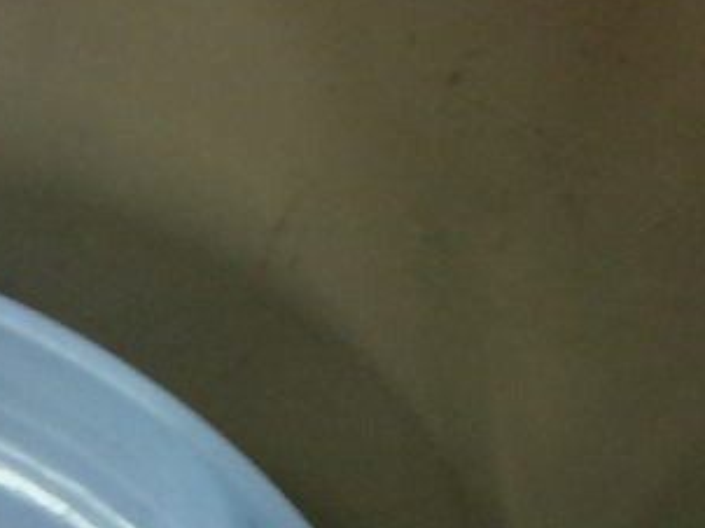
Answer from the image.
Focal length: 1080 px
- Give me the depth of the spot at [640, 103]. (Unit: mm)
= 152
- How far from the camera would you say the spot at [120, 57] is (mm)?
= 152
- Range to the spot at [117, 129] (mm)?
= 152
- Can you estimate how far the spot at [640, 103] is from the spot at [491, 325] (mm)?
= 37
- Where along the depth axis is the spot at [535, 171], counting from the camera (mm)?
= 153
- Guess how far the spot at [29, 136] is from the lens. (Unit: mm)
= 152
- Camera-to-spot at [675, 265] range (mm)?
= 154
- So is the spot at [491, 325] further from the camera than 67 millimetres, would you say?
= yes
